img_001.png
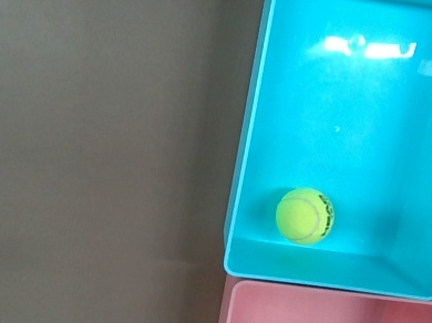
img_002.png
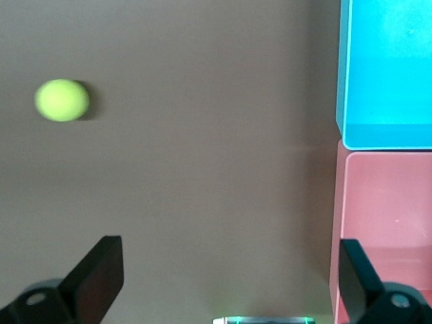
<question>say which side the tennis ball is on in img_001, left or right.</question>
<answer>right</answer>
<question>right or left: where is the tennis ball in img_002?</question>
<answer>left</answer>
